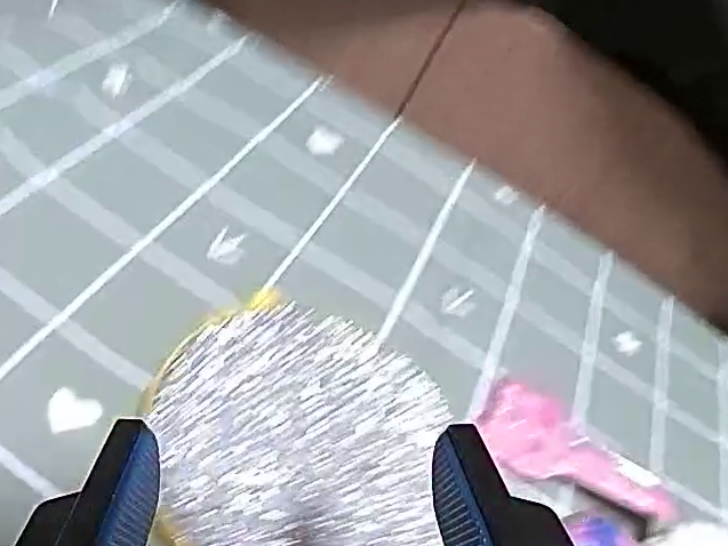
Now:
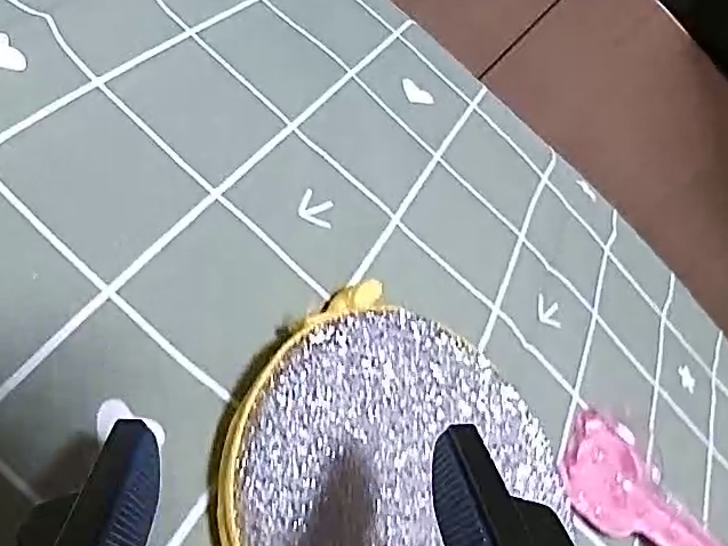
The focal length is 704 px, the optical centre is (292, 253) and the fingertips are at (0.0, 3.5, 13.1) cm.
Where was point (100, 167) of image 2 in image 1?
[54, 231]
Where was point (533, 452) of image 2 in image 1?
[437, 418]
